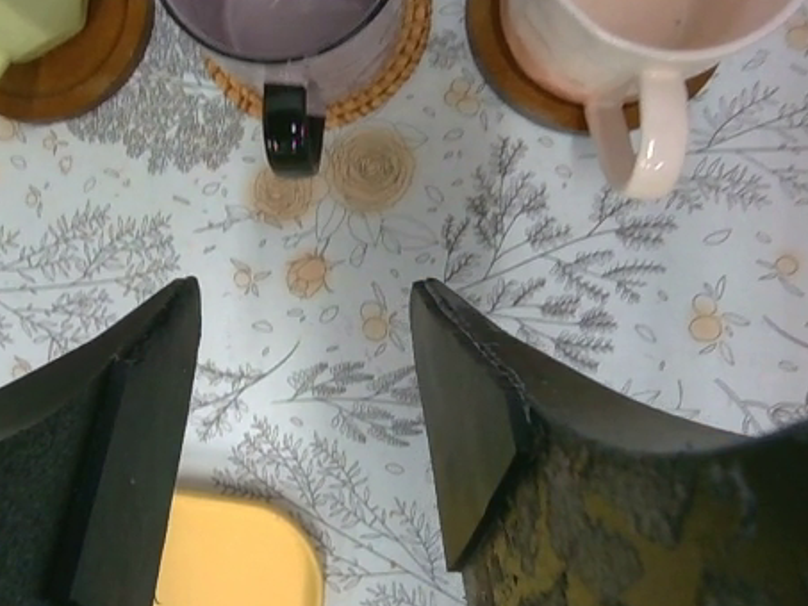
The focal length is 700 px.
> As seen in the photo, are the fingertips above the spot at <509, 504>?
yes
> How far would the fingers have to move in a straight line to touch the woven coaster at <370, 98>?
roughly 7.0 inches
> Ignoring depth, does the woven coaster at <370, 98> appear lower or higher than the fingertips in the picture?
higher
